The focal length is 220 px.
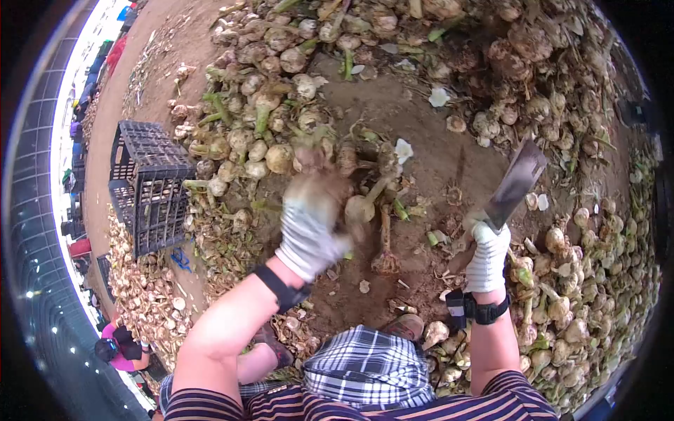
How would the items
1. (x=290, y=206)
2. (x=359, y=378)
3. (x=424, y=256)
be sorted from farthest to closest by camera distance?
(x=424, y=256)
(x=290, y=206)
(x=359, y=378)

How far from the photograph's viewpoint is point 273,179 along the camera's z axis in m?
0.487

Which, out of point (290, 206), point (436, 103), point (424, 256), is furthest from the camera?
point (424, 256)

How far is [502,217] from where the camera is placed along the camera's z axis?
23.0 centimetres

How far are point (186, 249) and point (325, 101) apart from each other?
68.7 centimetres

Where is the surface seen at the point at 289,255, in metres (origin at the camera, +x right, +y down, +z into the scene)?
(-0.069, 0.054, 0.296)

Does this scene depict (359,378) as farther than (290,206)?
No

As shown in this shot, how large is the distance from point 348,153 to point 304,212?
156mm

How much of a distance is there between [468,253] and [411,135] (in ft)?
0.775

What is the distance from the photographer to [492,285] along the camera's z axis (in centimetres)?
23.3

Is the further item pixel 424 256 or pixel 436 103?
pixel 424 256

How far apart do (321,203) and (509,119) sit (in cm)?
39.1

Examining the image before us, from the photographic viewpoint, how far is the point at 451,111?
13.45 inches

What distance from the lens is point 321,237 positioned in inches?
10.81

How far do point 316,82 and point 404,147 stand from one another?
232 millimetres

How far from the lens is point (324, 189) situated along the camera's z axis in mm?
267

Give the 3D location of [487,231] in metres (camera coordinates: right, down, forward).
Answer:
(0.194, 0.019, 0.237)

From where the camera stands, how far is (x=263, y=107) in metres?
0.363

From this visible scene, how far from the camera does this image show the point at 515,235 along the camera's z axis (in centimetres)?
33.5

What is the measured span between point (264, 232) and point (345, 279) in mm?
228

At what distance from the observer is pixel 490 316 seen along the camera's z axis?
0.233 metres

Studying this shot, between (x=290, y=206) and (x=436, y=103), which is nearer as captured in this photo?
(x=290, y=206)

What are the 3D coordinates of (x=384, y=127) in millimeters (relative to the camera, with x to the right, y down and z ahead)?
(88, -174, 390)
